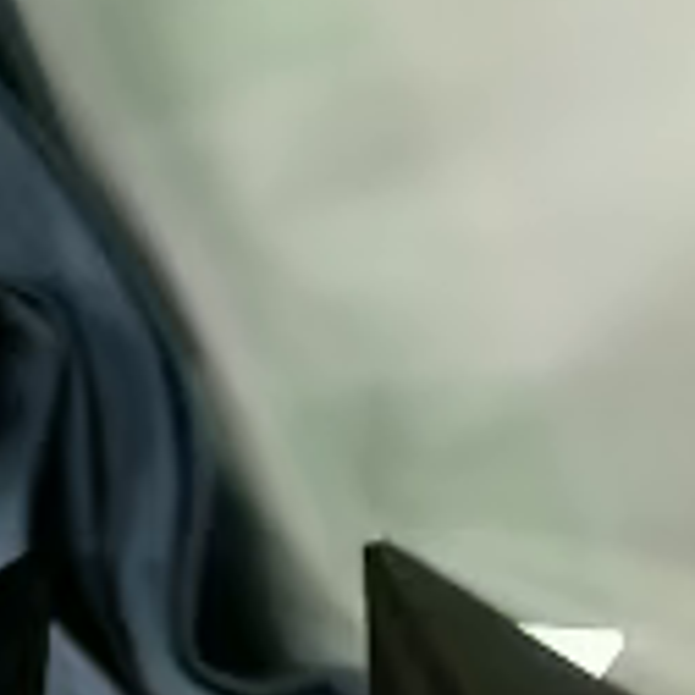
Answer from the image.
How much farther from the viewer is the point at (102, 85) than the point at (548, 201)? Tell me briefly.
=> Around 3.0 cm, I think.
From the camera's point of view, which is nearer: the point at (554, 256) or the point at (129, 339)? Tell me briefly.
=> The point at (554, 256) is closer to the camera.
Tell me: the point at (609, 206) or the point at (592, 537), which is nearer the camera? Tell me briefly.
=> The point at (609, 206) is the nearer one.
Between the point at (554, 256) and the point at (548, 201), what's the distance? Tell me briefly.
=> Just about 0.7 cm.
does the camera sit more than 30 cm from the point at (581, 339)
Answer yes or no.
=> no
